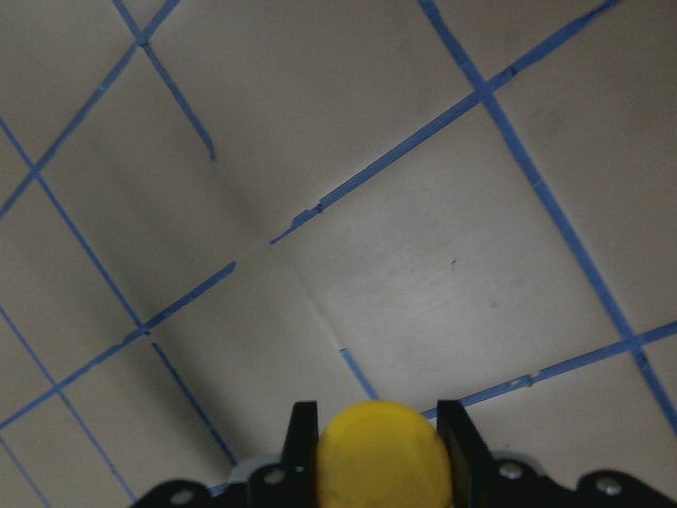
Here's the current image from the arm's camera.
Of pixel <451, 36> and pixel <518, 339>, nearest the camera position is pixel <451, 36>.
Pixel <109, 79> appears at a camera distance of 51.4 cm.
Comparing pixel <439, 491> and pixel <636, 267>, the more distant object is pixel <636, 267>.
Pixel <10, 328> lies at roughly 73.0 cm from the camera.
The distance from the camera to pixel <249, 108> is 46.5 cm.
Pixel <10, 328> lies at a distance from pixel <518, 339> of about 72.1 cm.
